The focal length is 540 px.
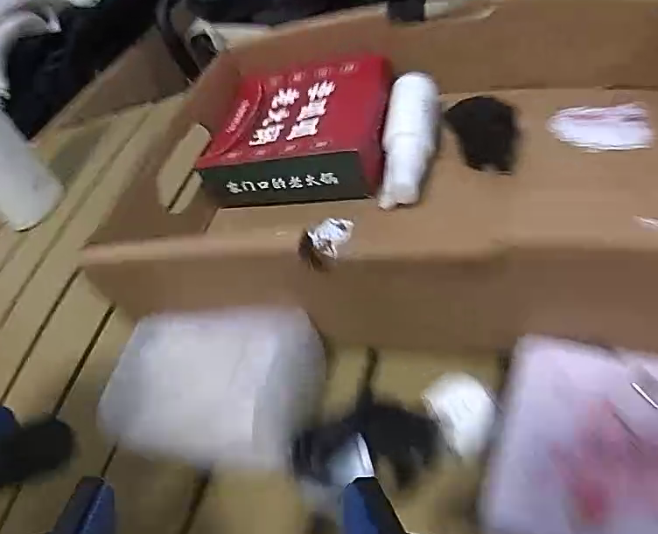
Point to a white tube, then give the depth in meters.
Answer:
(409,142), 0.288 meters

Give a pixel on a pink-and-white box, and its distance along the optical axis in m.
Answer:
(633,465), 0.151 m

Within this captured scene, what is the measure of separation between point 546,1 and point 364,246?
0.219m

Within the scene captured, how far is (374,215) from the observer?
0.289m

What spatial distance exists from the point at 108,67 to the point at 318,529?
672mm

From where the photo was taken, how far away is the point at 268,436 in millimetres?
187

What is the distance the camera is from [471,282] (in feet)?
0.618

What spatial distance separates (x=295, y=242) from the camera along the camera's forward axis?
193mm

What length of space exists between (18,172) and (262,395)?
351 millimetres

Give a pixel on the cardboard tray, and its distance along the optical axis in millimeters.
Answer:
(414,281), 196 millimeters

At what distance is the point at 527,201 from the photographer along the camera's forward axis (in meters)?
0.263

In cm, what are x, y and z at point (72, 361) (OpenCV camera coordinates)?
(-15.3, 5.5, 29.4)

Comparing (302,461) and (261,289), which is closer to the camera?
(302,461)

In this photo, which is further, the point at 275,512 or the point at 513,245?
the point at 275,512

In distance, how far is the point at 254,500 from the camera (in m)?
0.201

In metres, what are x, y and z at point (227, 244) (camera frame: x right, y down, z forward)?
(-0.039, -0.009, 0.203)

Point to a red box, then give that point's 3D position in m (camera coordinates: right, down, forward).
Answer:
[300, 124], at (-0.015, -0.085, 0.314)

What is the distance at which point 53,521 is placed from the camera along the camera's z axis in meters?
0.219

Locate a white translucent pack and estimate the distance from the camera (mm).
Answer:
[213, 386], 198 mm

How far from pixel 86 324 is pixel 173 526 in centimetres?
16.0

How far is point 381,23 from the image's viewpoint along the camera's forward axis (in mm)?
324

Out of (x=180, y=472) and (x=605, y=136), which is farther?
(x=605, y=136)
